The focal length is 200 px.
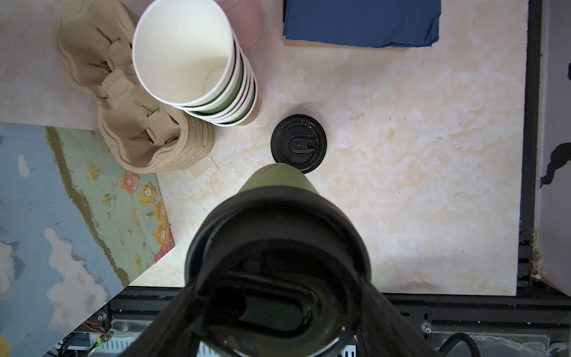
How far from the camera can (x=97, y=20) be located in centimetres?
26.0

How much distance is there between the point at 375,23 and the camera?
274mm

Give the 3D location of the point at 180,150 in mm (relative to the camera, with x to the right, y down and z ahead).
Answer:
(-121, -25, 249)

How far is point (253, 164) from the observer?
36.7 cm

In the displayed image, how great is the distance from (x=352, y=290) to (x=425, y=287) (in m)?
0.385

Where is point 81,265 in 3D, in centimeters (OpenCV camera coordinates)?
(-24.4, 10.9, 24.7)

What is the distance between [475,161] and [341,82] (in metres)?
0.254

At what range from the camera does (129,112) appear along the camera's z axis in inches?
10.70

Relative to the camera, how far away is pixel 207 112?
20.7 cm

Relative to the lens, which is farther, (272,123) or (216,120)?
(272,123)

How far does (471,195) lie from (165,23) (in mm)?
481

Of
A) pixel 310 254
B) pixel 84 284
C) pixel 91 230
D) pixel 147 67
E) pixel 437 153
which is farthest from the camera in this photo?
pixel 437 153

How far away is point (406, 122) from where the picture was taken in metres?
0.338

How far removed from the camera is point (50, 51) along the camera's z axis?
391mm

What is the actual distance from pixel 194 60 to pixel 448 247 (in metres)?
0.472

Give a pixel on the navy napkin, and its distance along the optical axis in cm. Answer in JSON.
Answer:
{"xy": [361, 22], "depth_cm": 27.4}

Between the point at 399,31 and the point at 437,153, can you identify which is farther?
the point at 437,153

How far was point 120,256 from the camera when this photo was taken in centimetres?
29.7
